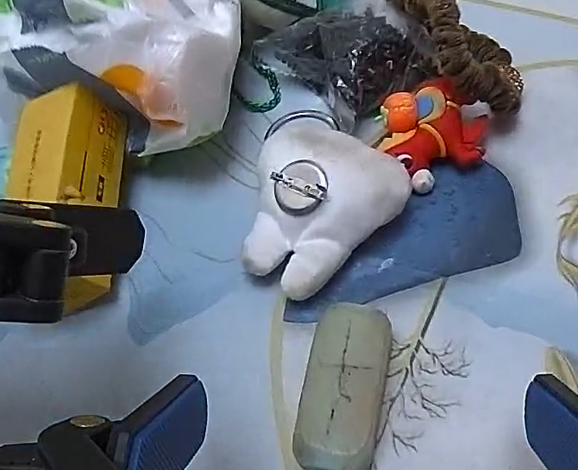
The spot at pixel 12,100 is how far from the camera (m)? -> Roughly 0.255 meters
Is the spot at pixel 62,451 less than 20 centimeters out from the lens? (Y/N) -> Y
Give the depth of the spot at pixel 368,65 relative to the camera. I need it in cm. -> Roughly 23.0 centimeters
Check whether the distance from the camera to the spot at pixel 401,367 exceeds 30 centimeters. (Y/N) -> N
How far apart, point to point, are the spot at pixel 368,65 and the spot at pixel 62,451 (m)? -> Roughly 0.184 meters
